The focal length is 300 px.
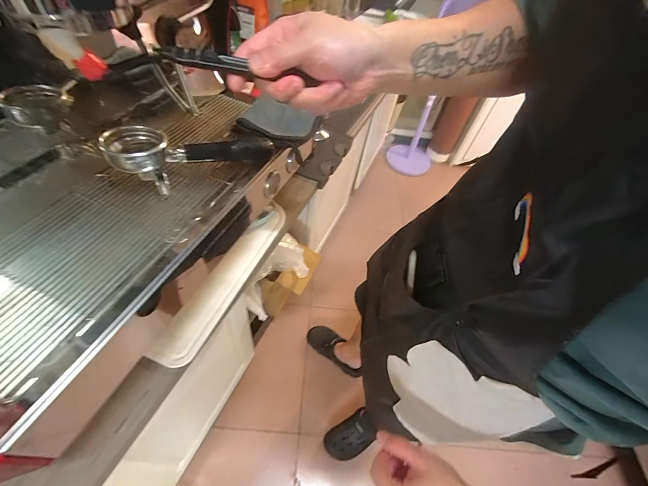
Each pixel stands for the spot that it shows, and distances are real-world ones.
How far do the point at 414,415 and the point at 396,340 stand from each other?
134 mm

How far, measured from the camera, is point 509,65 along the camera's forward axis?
1.046 ft

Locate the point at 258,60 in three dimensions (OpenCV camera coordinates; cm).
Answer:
(-5.7, -15.9, 26.2)

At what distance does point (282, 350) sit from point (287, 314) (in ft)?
0.483

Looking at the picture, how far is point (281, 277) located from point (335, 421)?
1.842 feet

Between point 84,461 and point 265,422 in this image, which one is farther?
point 265,422

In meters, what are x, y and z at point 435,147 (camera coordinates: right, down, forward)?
(0.761, -0.648, 2.046)

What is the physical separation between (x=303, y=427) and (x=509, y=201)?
3.563ft

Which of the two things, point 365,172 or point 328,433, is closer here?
point 328,433

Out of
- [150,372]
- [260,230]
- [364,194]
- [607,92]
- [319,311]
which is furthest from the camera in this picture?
[364,194]

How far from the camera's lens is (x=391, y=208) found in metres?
1.737

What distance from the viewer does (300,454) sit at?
102.1 centimetres

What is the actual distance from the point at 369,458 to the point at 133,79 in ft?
4.013

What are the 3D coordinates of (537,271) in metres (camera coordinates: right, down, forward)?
(0.147, 0.019, 0.207)

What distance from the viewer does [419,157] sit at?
83.43 inches

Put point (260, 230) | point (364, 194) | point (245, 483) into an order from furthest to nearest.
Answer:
point (364, 194) > point (245, 483) > point (260, 230)

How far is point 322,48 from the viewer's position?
0.253 metres

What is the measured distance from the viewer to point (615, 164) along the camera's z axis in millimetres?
160

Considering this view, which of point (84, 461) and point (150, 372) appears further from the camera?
point (150, 372)

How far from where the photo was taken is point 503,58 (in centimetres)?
31.3

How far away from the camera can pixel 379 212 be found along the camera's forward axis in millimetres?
1708

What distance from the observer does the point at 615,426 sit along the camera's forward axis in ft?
0.853

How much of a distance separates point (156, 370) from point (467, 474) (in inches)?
18.91
